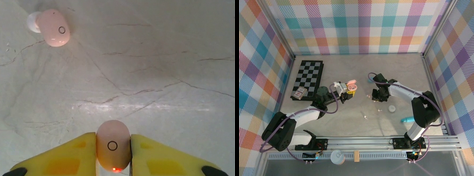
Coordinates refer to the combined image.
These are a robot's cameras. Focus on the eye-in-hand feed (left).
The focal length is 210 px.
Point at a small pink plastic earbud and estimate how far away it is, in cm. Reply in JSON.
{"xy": [112, 138], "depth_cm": 8.5}
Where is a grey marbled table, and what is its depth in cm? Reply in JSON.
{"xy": [182, 34], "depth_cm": 11.1}
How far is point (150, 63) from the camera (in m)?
0.121
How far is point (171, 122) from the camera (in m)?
0.130
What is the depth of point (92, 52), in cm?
12.8
